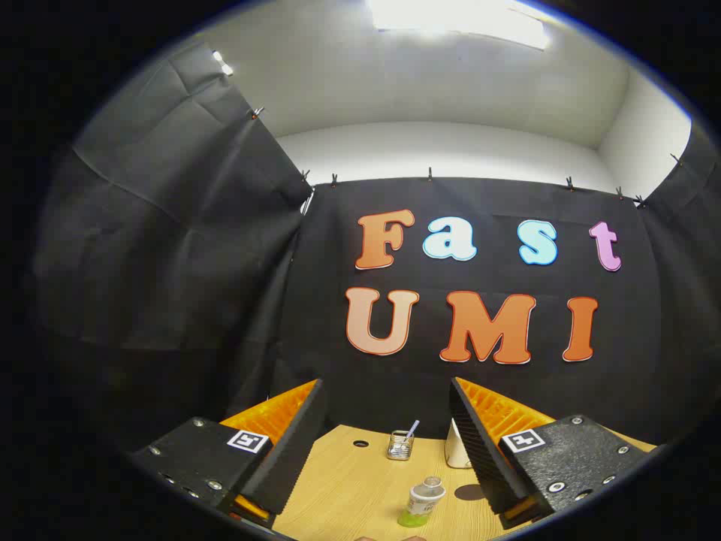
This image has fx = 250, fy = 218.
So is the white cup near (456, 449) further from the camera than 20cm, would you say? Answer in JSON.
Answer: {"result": true}
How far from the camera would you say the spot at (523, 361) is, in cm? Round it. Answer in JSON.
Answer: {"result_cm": 63}
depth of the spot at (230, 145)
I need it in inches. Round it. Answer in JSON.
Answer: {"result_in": 26}
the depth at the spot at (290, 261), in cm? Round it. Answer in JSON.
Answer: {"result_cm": 109}
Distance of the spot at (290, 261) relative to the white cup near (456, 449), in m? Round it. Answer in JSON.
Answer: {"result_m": 1.03}
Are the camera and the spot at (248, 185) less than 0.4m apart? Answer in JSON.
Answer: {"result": false}
